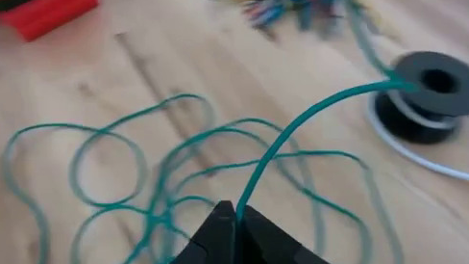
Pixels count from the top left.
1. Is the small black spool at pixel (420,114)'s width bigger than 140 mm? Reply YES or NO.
NO.
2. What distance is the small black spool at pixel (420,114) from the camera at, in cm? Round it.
22 cm.
